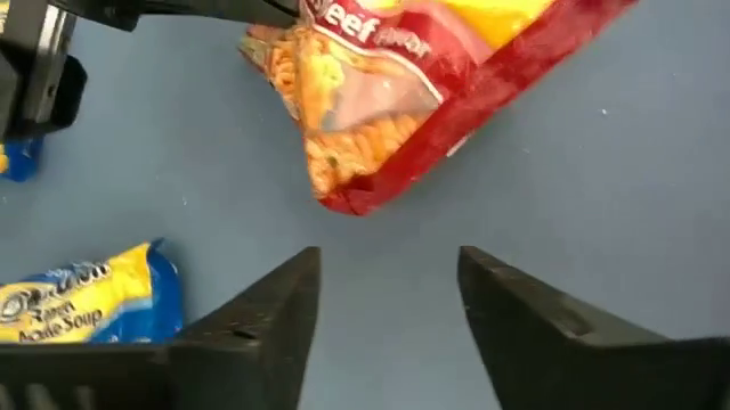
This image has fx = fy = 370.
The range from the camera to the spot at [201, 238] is 209 millimeters.
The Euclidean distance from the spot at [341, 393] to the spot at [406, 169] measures 111 millimeters.
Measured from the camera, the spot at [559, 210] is 149 millimeters away.
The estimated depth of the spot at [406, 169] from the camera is 133 millimeters.
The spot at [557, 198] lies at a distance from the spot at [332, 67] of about 102 millimeters.
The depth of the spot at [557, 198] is 150 millimeters.
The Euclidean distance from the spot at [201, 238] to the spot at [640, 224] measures 208 millimeters.
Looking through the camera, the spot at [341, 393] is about 173 millimeters away.
